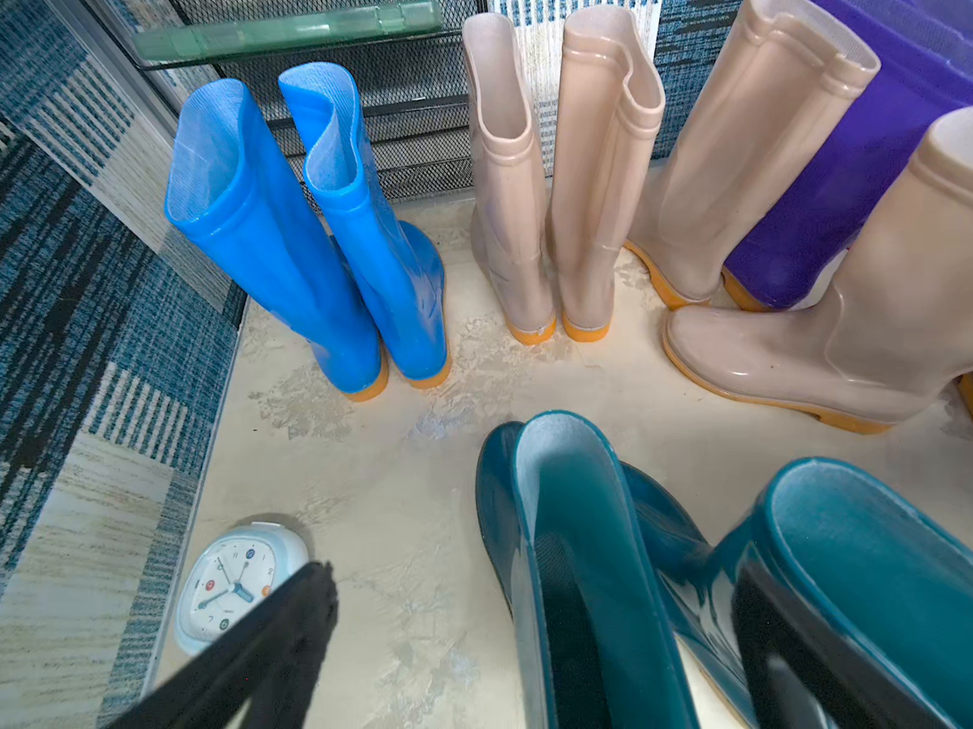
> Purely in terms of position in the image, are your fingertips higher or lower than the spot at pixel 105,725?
Higher
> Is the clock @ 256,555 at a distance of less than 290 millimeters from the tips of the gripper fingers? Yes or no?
No
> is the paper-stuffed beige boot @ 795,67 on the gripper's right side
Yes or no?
Yes
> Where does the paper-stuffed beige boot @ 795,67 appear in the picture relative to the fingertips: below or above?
Above
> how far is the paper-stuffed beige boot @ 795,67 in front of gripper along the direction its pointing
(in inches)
Approximately 12.7 inches
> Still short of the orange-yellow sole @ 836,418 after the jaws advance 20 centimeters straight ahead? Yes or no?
Yes
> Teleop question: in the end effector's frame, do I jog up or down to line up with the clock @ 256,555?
Down
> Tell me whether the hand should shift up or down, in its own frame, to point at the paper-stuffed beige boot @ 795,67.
Up
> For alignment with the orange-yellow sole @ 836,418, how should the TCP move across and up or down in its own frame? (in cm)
Right: 30.6 centimeters; down: 15.3 centimeters
